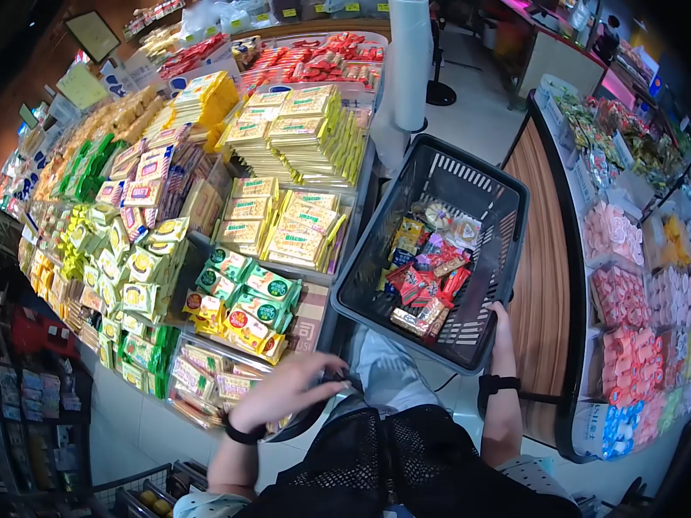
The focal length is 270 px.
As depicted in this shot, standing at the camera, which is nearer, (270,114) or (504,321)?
(504,321)

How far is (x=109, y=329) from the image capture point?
46.1 cm

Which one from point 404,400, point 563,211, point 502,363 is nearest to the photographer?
point 502,363

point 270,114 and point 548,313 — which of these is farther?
point 548,313

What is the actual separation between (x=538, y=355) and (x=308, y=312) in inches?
33.92

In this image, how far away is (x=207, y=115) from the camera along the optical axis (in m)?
0.502

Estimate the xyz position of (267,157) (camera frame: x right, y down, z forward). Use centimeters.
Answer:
(-17.8, -23.8, 56.9)

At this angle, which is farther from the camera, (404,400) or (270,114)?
(270,114)

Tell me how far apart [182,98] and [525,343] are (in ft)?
4.682

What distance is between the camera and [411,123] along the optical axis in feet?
1.700

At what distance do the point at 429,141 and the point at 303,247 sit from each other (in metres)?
0.395

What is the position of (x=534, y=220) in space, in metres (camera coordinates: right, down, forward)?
(0.876, -0.179, 0.990)

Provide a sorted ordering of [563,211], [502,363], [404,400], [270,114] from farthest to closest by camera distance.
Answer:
[563,211], [270,114], [404,400], [502,363]

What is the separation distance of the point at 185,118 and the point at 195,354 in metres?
0.572

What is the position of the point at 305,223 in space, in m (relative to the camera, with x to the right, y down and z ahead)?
(-0.082, -0.073, 0.543)

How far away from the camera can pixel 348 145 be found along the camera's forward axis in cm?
60.0

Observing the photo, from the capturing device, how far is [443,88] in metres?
1.936

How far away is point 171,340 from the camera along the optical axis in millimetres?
493

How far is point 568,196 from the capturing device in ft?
2.318

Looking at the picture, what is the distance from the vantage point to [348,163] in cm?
59.9

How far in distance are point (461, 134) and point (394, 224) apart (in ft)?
5.305

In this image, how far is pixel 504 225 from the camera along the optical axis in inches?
22.62

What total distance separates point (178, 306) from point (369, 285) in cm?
50.0
